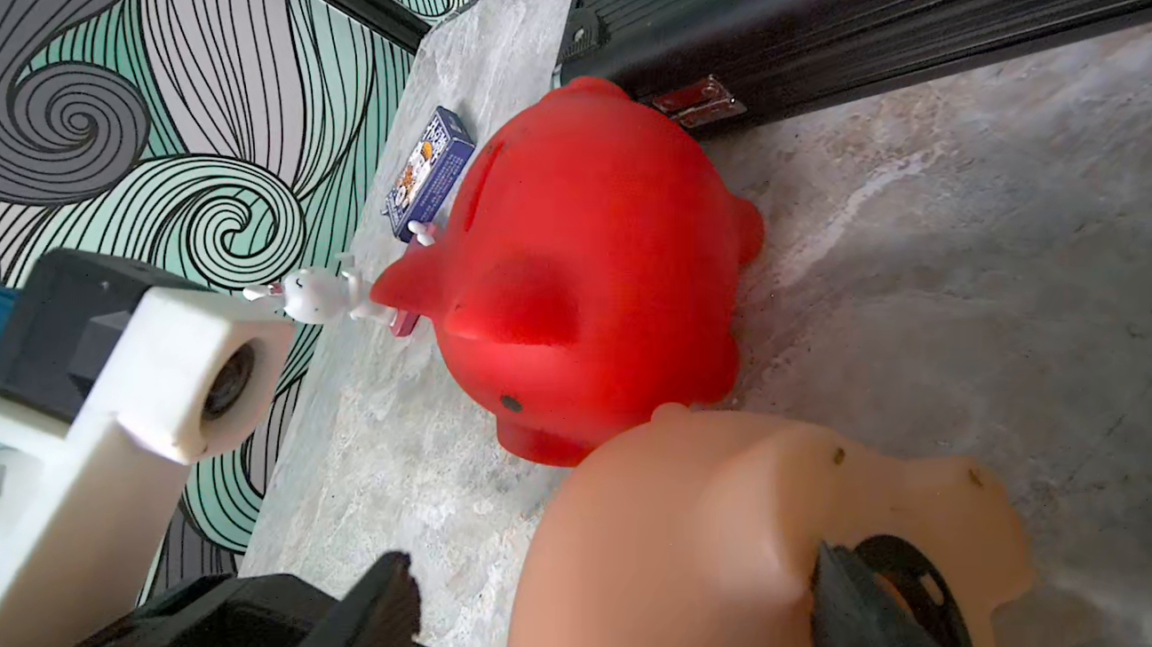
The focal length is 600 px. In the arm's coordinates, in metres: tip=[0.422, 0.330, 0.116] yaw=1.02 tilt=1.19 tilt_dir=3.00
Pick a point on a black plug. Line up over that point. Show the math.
Black plug: at (918, 578)
Where the gripper would land: (887, 608)
Gap right in the picture ≈ 0.034 m
Gap up in the picture ≈ 0.001 m
Picture right, in the arm's axes = (cos(yaw), sin(yaw)) = (cos(1.02), sin(1.02)) = (0.523, 0.852)
Picture up, in the arm's axes = (-sin(yaw), cos(yaw)) = (-0.852, 0.523)
Move = gap right × picture right + gap up × picture up = 0.034 × (0.523, 0.852) + 0.001 × (-0.852, 0.523) = (0.017, 0.029) m
New position = tip + move = (0.422, 0.330) + (0.017, 0.029) = (0.439, 0.359) m
Distance to move = √(0.017² + 0.029²) = 0.034 m
Lined up before the move (within 0.02 m)? 0.034 ≥ 0.02, so no
